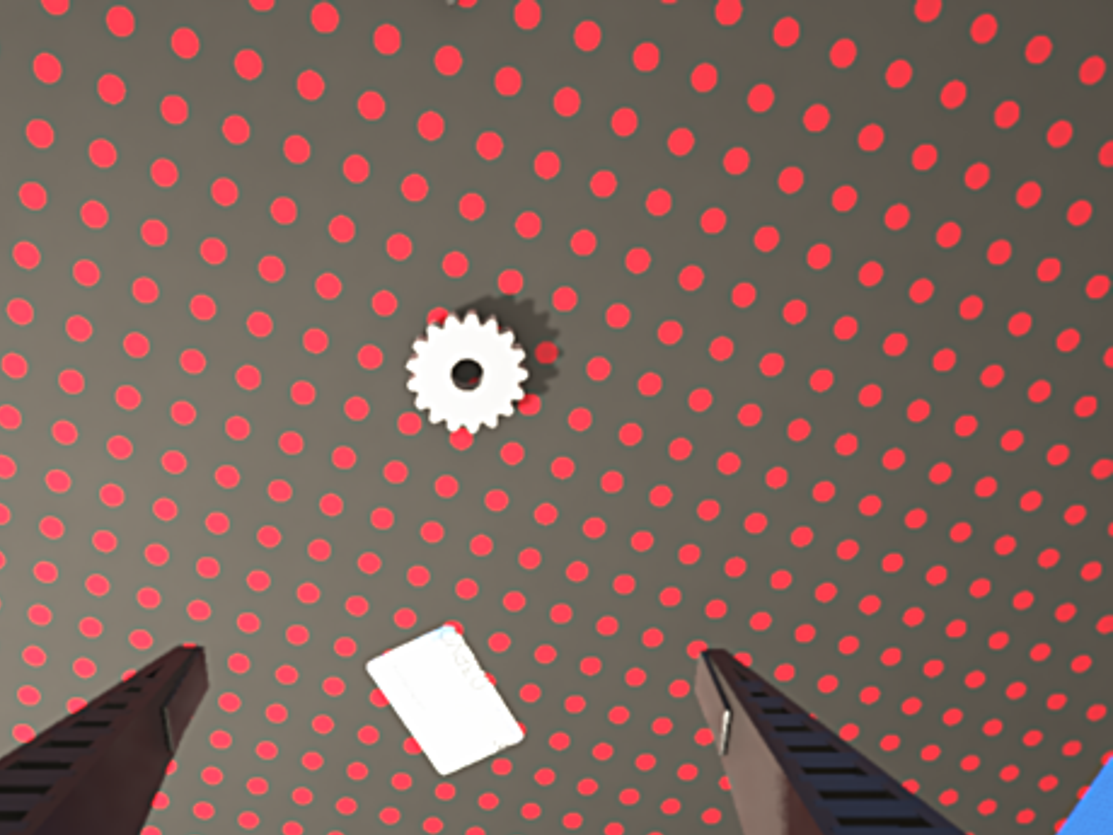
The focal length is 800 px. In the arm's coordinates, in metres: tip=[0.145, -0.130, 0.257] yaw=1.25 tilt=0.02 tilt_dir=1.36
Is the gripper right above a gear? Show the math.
Gear: at (458, 347)
Spot straight below the gripper: (465, 372)
Gap right in the picture ≈ -0.003 m
Gap up in the picture ≈ 0.016 m
Picture right, in the arm's axes = (cos(yaw), sin(yaw)) = (cos(1.25), sin(1.25)) = (0.315, 0.949)
Picture up, in the arm's axes = (-sin(yaw), cos(yaw)) = (-0.949, 0.315)
Move = gap right × picture right + gap up × picture up = -0.003 × (0.315, 0.949) + 0.016 × (-0.949, 0.315) = (-0.016, 0.002) m
New position = tip + move = (0.145, -0.130) + (-0.016, 0.002) = (0.129, -0.128) m
Length of the move = √((-0.016)² + 0.002²) = 0.016 m
Lined up (within 0.02 m)? 0.016 < 0.02, so yes
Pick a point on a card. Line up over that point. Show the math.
Card: at (446, 700)
Spot straight below the gripper: (465, 372)
Gap right in the picture ≈ -0.011 m
Gap up in the picture ≈ -0.190 m
Picture right, in the arm's axes = (cos(yaw), sin(yaw)) = (cos(1.25), sin(1.25)) = (0.315, 0.949)
Picture up, in the arm's axes = (-sin(yaw), cos(yaw)) = (-0.949, 0.315)
Move = gap right × picture right + gap up × picture up = -0.011 × (0.315, 0.949) + (-0.190) × (-0.949, 0.315) = (0.177, -0.070) m
New position = tip + move = (0.145, -0.130) + (0.177, -0.070) = (0.322, -0.200) m
Length of the move = √(0.177² + (-0.070)²) = 0.190 m
Lined up to begin with (within 0.02 m)? 0.190 ≥ 0.02, so no
